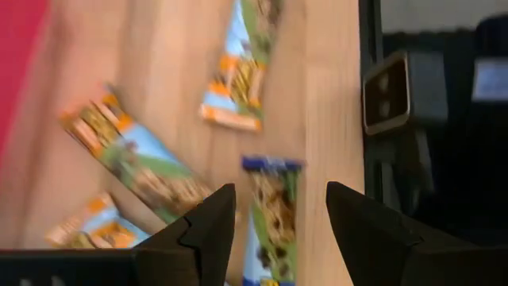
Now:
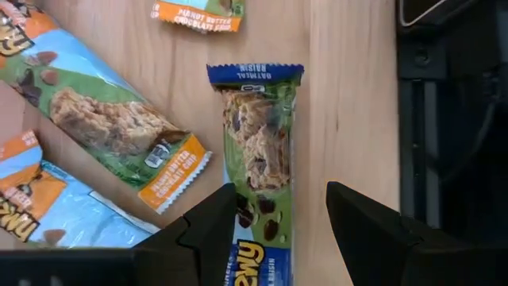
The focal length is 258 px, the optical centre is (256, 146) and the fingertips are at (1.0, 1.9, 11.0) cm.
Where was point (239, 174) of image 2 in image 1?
[263, 233]
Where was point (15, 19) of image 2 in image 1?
[111, 119]
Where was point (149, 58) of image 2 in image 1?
[194, 143]
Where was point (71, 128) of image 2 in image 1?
[144, 195]
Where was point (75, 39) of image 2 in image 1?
[146, 130]
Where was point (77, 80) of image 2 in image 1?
[150, 161]
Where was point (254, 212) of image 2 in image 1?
[273, 259]
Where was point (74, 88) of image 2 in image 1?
[148, 167]
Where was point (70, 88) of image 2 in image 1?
[145, 167]
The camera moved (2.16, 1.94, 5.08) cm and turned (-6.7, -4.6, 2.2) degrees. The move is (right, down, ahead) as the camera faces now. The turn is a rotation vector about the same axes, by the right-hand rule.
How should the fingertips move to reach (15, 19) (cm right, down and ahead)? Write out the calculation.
Match in image 1: (111, 119)
Lens distortion: small
Without the rotation = (111, 119) rotated by (6.7, 4.6, -2.2) degrees = (133, 95)
Parallax in x = 133 − 15 = 118 px
Pixels from centre = 133 − 256 = -123 px
Depth = (focal length × move right − pixels from centre × move ahead) / parallax = (258 × 2.16 − (-123) × 5.08) / 118 = (557.28 − (-624.84)) / 118 = 1182.12 / 118 = 10.0 cm
Right of the camera = (x − centre x) × depth / focal length = (15 − 256) × 10.0 / 258 = -9.3 cm
Down from the camera = (y − centre y) × depth / focal length = (19 − 146) × 10.0 / 258 = -4.9 cm
Offset = (right, down, depth) − fingertips = (-9.3, -4.9, 10.0) − (1.0, 1.9, 11.0) = (-10.3, -6.8, -1.0) cm
Between the fingers? no
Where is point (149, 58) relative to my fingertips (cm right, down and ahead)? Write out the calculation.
Match in image 1: (194, 143)
Lens distortion: small
Without the rotation = (194, 143) rotated by (6.7, 4.6, -2.2) degrees = (215, 115)
Parallax in x = 215 − 149 = 66 px
Pixels from centre = 215 − 256 = -41 px
Depth = (focal length × move right − pixels from centre × move ahead) / parallax = (258 × 2.16 − (-41) × 5.08) / 66 = (557.28 − (-208.28)) / 66 = 765.56 / 66 = 11.6 cm
Right of the camera = (x − centre x) × depth / focal length = (149 − 256) × 11.6 / 258 = -4.8 cm
Down from the camera = (y − centre y) × depth / focal length = (58 − 146) × 11.6 / 258 = -4.0 cm
Offset = (right, down, depth) − fingertips = (-4.8, -4.0, 11.6) − (1.0, 1.9, 11.0) = (-5.8, -5.9, 0.6) cm
Between the fingers? no
